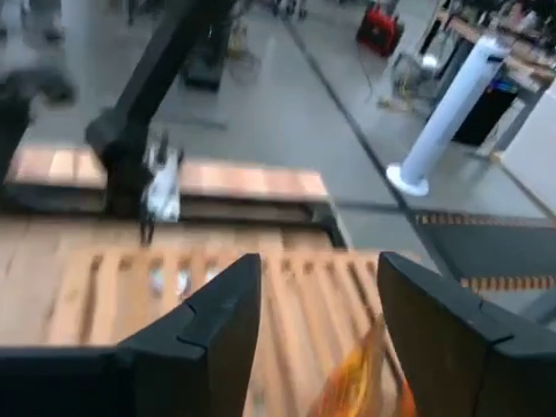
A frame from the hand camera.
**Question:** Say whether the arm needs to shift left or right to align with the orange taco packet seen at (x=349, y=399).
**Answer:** Right.

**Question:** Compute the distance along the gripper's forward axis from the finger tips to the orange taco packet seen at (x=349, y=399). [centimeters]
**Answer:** 8.7 centimeters.

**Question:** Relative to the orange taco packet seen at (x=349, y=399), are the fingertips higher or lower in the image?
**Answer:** Higher.

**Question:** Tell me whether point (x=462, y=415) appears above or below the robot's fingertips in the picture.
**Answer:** Below.

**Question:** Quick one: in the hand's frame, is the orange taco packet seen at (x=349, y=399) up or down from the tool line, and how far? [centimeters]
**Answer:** Down: 14.6 centimeters.

